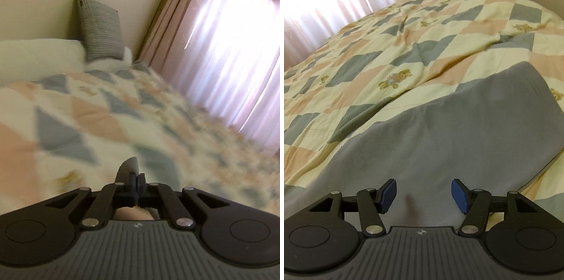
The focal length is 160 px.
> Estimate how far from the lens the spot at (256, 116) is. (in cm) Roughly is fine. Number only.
152
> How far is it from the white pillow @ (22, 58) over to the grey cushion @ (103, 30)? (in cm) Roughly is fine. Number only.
47
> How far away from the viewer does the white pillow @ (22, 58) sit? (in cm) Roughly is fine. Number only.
37
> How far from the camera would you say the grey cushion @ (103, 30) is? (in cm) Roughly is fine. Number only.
68
